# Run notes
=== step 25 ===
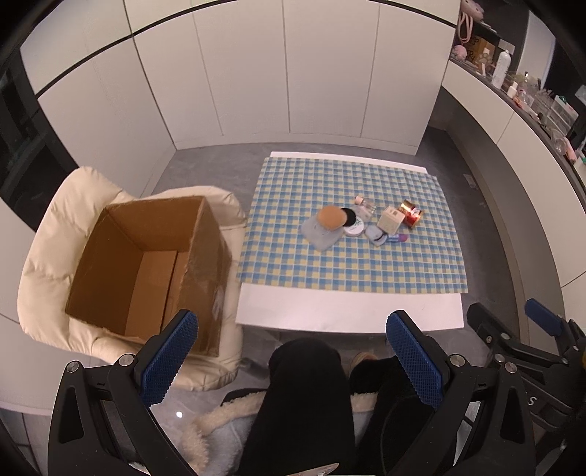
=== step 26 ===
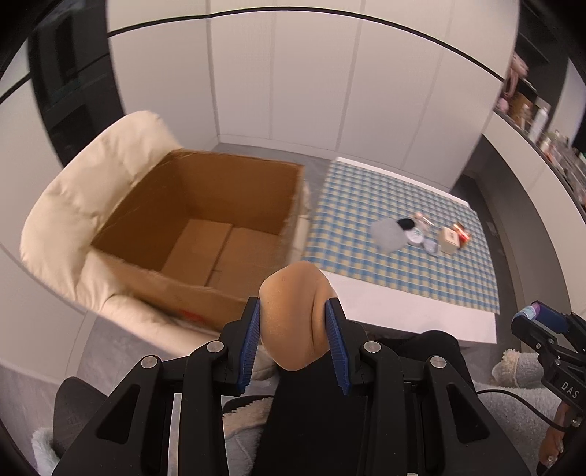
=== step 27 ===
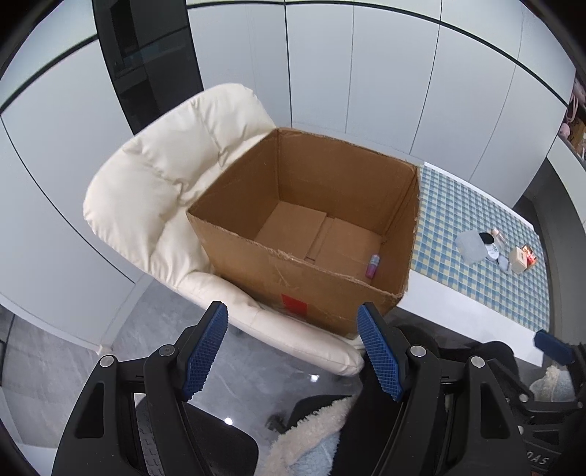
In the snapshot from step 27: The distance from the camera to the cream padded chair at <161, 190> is 36 centimetres.
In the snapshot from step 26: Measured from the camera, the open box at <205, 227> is 55 centimetres away.
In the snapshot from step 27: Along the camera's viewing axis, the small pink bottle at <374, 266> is 46 centimetres out.
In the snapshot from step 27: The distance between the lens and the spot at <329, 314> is 32 centimetres.
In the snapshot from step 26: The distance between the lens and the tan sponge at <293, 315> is 11 centimetres.
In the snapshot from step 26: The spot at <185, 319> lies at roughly 37 centimetres from the camera.
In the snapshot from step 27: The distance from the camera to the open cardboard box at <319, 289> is 27 centimetres.
